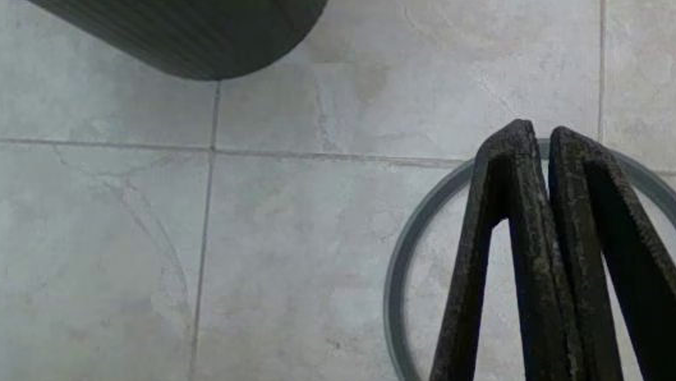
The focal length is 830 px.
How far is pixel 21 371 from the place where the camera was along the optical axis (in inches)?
26.51

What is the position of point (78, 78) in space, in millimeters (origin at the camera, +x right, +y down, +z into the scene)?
(-206, -91, 705)

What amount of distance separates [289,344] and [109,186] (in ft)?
0.628

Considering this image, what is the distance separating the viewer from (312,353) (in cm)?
63.8

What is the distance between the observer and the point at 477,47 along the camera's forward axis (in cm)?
64.8

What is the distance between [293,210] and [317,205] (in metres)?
0.019

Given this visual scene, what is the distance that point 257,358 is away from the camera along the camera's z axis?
0.645 metres

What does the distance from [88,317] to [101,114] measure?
6.34 inches

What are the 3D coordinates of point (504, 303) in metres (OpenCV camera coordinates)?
(0.128, 0.087, 0.618)

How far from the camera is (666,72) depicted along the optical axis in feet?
2.025

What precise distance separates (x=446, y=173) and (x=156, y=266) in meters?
0.237

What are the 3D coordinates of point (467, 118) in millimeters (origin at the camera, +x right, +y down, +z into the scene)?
(103, -58, 644)

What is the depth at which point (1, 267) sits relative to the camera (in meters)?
0.688

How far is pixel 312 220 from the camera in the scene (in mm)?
654

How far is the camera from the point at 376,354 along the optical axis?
0.630 metres

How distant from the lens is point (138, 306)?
2.185ft
